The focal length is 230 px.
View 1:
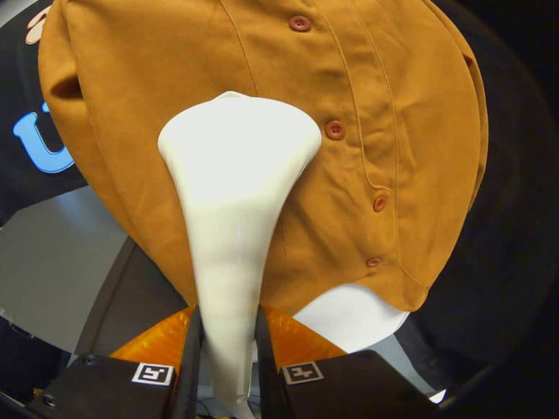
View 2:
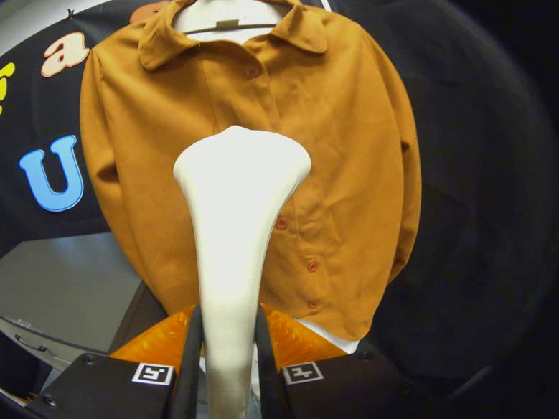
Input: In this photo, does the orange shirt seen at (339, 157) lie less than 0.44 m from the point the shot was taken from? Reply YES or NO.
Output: YES
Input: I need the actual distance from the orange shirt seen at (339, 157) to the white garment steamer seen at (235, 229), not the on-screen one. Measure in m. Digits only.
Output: 0.196
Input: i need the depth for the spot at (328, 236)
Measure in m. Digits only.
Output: 0.300
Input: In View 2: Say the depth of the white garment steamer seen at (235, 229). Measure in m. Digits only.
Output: 0.122
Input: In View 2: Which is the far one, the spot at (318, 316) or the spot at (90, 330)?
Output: spot at (318, 316)
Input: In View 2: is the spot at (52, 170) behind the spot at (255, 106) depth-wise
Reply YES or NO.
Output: YES
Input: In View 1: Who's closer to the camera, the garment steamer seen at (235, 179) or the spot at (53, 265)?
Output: garment steamer seen at (235, 179)
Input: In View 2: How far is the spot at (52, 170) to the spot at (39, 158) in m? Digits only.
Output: 0.092
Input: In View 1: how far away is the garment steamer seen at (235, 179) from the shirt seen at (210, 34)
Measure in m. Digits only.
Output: 0.127
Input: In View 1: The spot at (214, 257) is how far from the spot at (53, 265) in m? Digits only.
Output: 0.219
